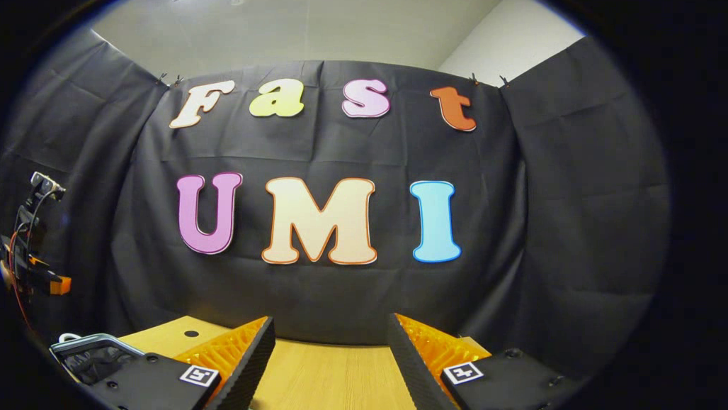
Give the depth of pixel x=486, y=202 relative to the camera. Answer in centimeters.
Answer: 78.9
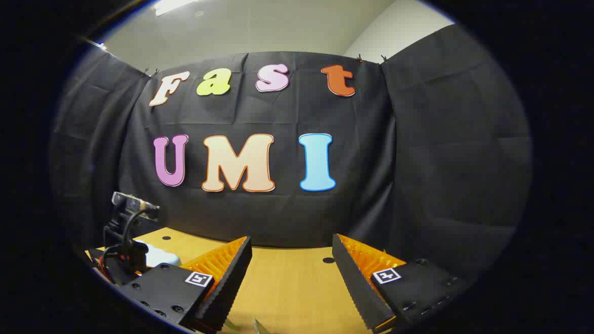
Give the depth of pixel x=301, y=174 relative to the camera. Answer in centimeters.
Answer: 76.7
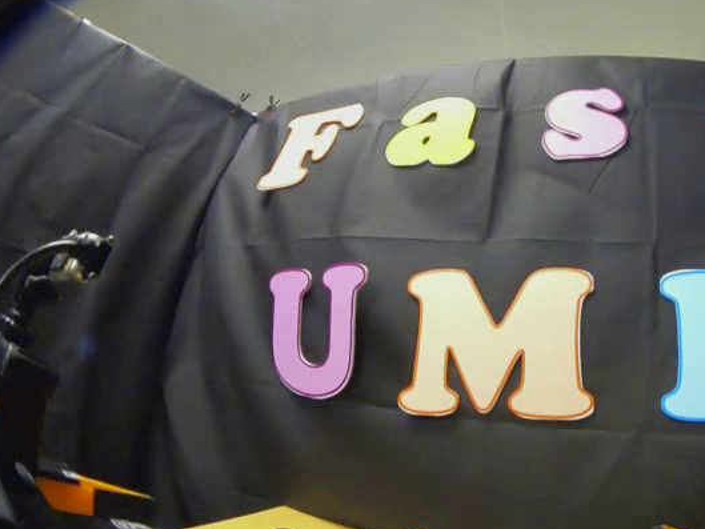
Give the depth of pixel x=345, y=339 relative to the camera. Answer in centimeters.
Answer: 88.4
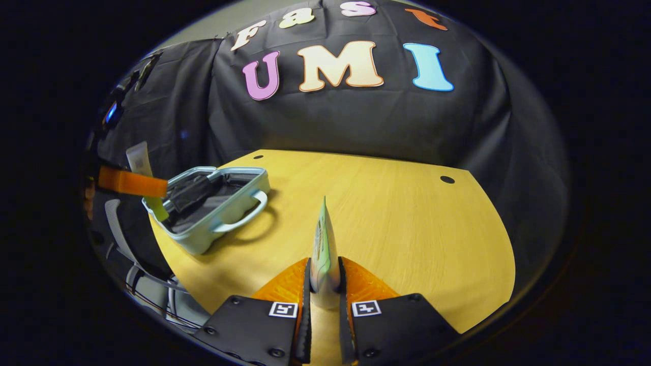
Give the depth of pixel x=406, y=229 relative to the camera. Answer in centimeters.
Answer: 30.3
